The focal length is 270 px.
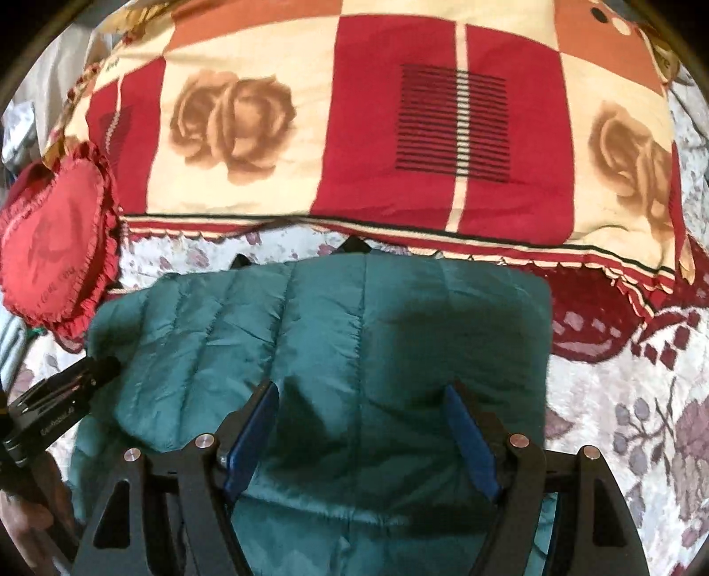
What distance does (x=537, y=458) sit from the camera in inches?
2.40

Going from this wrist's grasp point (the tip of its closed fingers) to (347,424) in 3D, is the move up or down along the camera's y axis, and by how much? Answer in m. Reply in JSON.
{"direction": "down", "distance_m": 0.019}

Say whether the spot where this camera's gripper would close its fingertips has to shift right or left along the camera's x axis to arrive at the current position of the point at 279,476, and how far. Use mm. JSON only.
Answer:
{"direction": "left", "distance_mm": 46}

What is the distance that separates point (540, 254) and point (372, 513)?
28.6cm

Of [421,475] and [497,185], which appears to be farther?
[497,185]

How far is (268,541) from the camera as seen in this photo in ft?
0.359

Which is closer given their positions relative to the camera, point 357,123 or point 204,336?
point 204,336

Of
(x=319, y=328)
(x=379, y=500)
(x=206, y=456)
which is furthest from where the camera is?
(x=319, y=328)

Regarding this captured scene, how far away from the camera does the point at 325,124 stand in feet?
0.767

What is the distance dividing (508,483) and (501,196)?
0.262 meters

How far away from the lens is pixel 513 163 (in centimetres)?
21.5

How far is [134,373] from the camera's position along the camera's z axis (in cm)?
15.3

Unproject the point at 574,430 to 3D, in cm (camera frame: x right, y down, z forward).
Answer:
(16.4, 8.7, 14.3)

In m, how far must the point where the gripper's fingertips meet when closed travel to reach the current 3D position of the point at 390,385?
0.016

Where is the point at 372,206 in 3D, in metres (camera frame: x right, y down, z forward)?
(0.015, -0.106, 0.253)

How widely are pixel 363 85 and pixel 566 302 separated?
0.314m

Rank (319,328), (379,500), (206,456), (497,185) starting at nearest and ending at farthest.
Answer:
(206,456) → (379,500) → (319,328) → (497,185)

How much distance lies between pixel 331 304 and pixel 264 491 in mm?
123

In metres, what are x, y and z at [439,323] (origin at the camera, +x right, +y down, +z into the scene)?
(0.046, 0.005, 0.149)

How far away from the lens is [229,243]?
11.96 inches

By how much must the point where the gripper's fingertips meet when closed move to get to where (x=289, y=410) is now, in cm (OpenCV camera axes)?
(-3.7, 1.4, 0.6)

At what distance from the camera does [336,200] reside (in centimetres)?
25.4

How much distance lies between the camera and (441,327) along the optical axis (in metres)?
0.147

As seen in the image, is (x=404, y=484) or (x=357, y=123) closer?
(x=404, y=484)

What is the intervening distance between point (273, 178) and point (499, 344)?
0.265 m

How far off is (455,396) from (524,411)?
0.187ft

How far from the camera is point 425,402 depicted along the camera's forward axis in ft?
0.427
